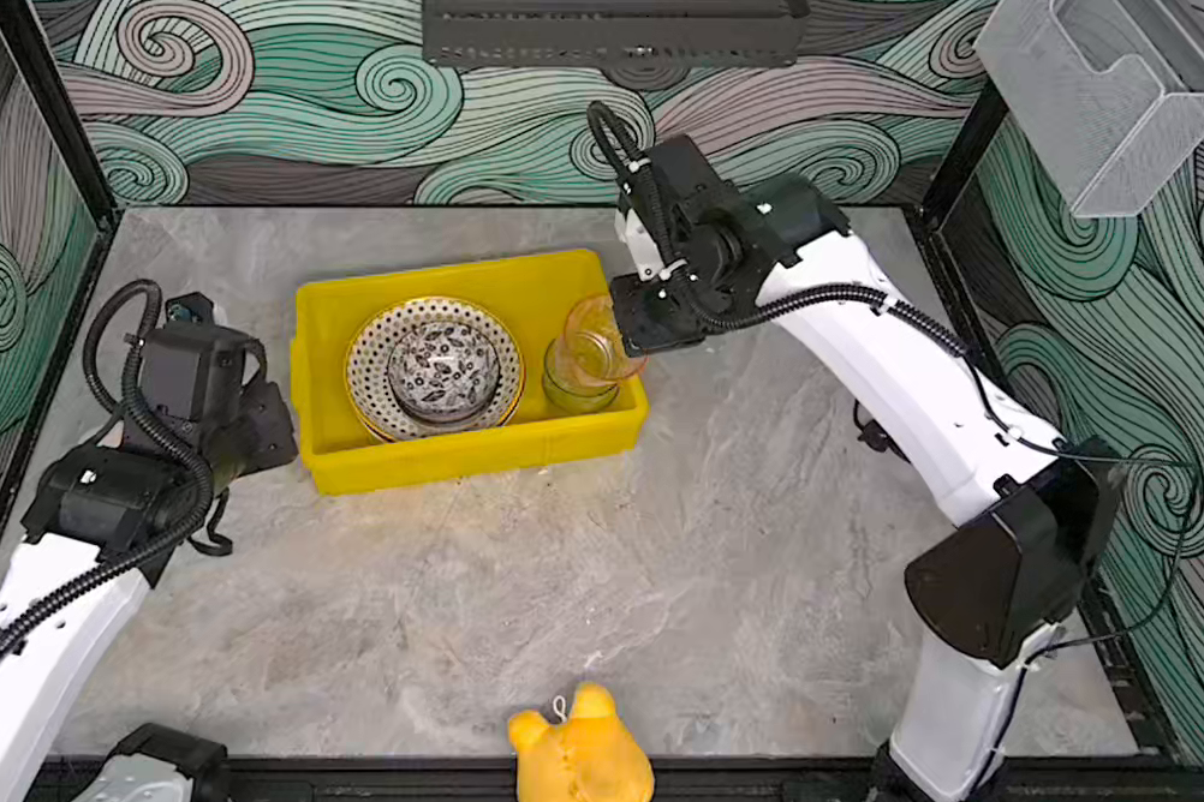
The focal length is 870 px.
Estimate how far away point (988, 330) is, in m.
1.156
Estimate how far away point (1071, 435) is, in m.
1.002
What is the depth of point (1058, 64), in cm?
83.6
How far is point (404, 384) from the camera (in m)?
0.938
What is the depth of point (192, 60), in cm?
110.2
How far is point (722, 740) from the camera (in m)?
0.800
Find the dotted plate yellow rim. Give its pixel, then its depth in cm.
(423, 367), 95.9 cm
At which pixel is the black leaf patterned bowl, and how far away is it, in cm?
(441, 371), 96.5 cm
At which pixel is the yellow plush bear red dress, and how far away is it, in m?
(586, 782), 0.703 m
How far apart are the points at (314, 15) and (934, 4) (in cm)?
74.1
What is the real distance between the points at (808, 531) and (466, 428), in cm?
38.1
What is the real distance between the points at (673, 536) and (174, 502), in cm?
58.9
